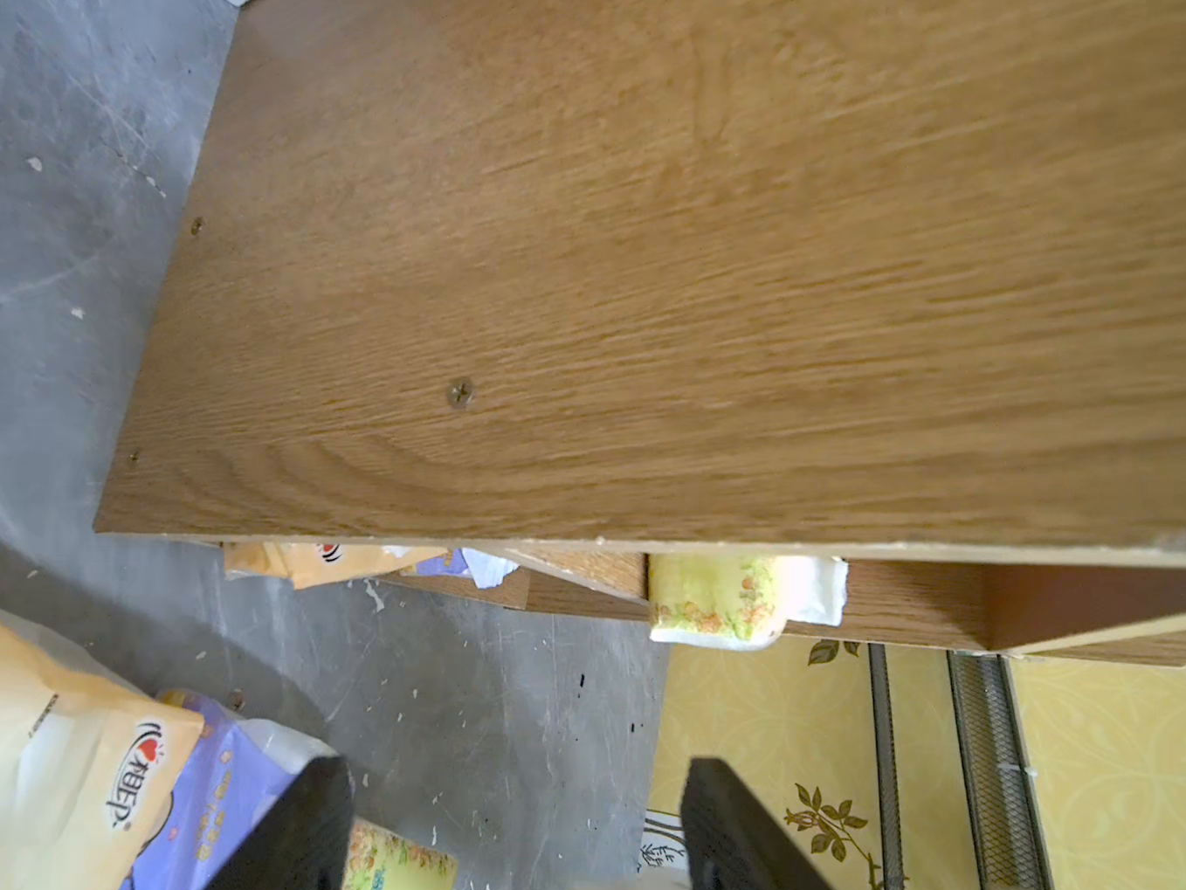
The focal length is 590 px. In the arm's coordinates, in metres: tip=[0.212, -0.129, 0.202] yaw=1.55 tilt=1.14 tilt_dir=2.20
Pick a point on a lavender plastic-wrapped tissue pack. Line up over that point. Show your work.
Lavender plastic-wrapped tissue pack: pixel (250, 756)
Spot straight below the gripper: (60, 679)
Error right in the image: about 0.064 m
Error up in the image: about -0.040 m
Image right, in the arm's axes = (cos(yaw), sin(yaw)) = (cos(1.55), sin(1.55)) = (0.021, 1.000)
Image up, in the arm's axes = (-sin(yaw), cos(yaw)) = (-1.000, 0.021)
Move = error right * image right + error up * image up = 0.064 * (0.021, 1.000) + (-0.040) * (-1.000, 0.021) = (0.041, 0.063) m
New position = tip + move = (0.212, -0.129) + (0.041, 0.063) = (0.253, -0.066) m
Distance to move = sqrt(0.041^2 + 0.063^2) = 0.075 m
Lined up already (within 0.02 m)? 0.075 >= 0.02, so no
